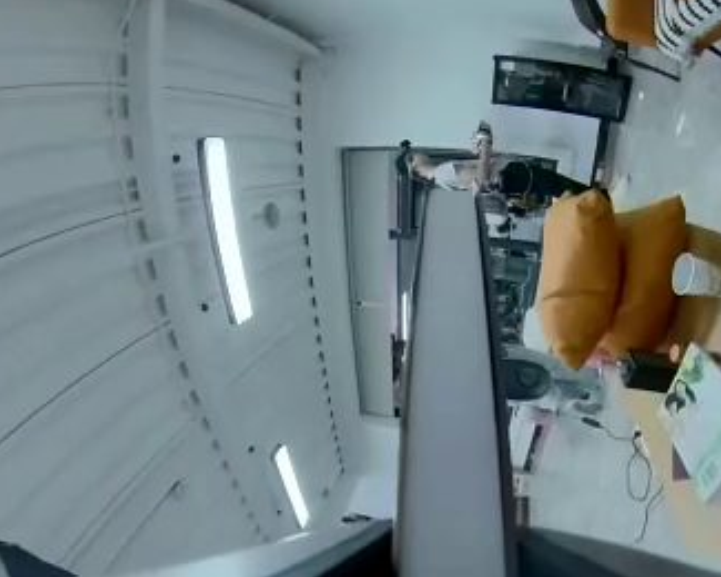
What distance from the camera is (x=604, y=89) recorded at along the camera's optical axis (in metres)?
2.10

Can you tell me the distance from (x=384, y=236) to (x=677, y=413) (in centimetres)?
369.6

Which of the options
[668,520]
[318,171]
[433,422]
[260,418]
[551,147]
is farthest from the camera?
[318,171]

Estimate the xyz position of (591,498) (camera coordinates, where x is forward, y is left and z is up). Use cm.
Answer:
(156.4, -148.2, -135.2)

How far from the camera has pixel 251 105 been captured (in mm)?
2865

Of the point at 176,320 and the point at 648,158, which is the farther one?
the point at 176,320

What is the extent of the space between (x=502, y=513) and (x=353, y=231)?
4032 mm

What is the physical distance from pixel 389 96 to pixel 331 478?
4.84 metres

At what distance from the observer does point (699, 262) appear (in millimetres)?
390

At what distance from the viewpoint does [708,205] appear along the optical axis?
95.8 cm

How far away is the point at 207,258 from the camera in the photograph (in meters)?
2.61

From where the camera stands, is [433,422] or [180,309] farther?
[180,309]

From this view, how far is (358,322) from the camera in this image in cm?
441.5

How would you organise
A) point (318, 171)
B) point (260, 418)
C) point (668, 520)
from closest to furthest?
1. point (668, 520)
2. point (260, 418)
3. point (318, 171)

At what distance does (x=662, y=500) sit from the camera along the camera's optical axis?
84.7 centimetres

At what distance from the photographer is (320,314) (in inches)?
169.24

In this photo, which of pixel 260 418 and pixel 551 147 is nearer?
pixel 551 147

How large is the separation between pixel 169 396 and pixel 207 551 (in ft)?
4.66

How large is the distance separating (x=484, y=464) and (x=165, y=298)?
256.5 cm

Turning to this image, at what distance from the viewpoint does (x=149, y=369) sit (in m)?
2.15

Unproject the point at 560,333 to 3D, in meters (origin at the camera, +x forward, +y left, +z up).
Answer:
(0.647, -0.433, -0.085)

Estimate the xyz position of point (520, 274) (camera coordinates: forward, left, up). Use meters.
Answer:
(3.649, -1.815, 0.229)

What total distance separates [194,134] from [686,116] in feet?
9.67
